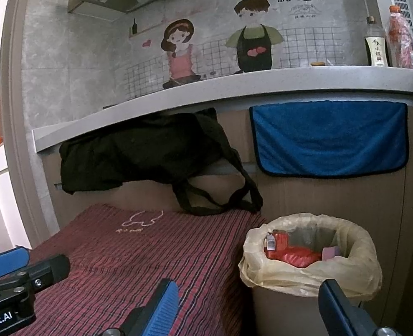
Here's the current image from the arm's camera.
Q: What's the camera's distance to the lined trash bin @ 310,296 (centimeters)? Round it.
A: 31 cm
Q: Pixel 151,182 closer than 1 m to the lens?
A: yes
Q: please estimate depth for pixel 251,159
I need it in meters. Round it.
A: 0.61 m
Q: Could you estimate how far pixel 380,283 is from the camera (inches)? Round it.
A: 12 in
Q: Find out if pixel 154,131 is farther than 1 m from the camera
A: no
